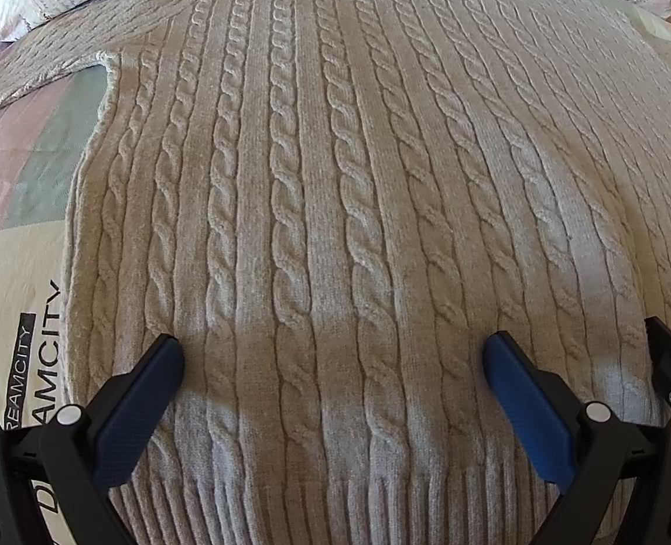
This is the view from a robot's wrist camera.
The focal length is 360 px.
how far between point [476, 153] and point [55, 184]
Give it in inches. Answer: around 9.2 in
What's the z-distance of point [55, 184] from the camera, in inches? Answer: around 6.3 in
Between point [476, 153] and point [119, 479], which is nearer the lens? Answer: point [119, 479]
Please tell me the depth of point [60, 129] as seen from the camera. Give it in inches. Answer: around 7.0 in
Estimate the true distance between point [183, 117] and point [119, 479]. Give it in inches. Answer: around 6.8 in
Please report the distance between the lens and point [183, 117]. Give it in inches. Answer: around 6.7 in
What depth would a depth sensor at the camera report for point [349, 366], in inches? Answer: around 4.7 in
